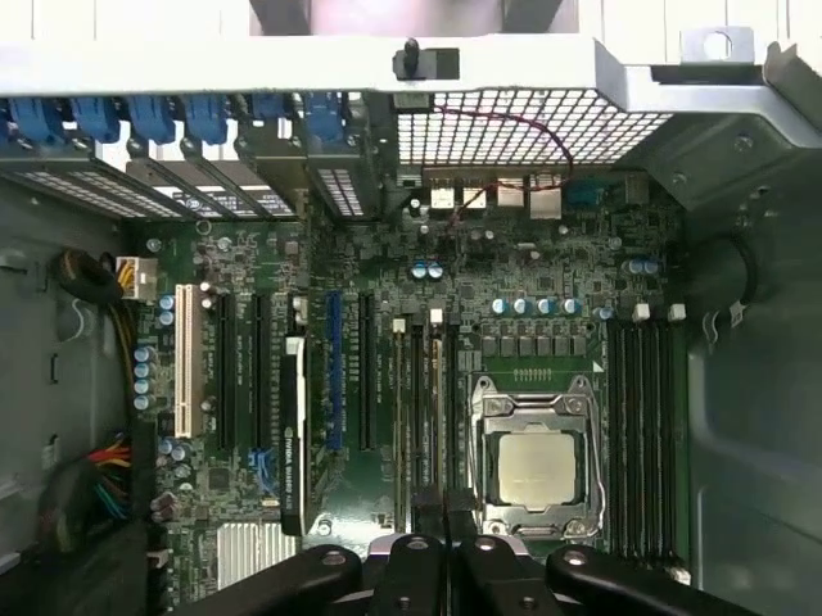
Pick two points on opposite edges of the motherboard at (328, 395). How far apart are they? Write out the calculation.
Real span ≈ 31.6 cm
Opposite edges: (135, 411), (680, 367)
Apparent span = √((680 - 135)² + (411 - 367)²) = 547 px
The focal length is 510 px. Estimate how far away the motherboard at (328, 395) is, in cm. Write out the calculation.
Depth = focal length × real span / apparent span = 510 × 31.6 / 547 = 29.5 cm
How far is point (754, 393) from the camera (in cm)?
24.3
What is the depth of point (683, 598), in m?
0.094
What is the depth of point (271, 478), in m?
0.292
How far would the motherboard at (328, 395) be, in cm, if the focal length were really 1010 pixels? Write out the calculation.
Depth = focal length × real span / apparent span = 1010 × 31.6 / 547 = 58.3 cm
